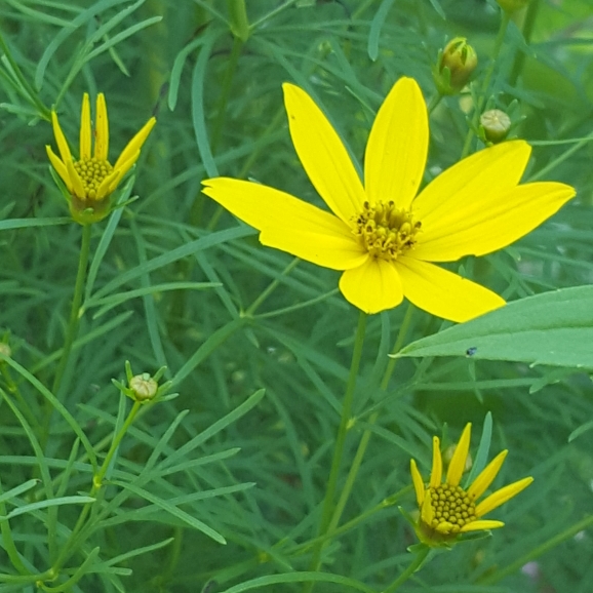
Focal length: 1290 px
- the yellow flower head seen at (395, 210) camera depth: 7.0 inches
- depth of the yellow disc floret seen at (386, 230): 6.9 inches
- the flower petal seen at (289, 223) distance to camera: 6.5 inches
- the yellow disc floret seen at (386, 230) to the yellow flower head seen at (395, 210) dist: 0.2 inches
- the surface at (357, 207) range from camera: 7.1 inches
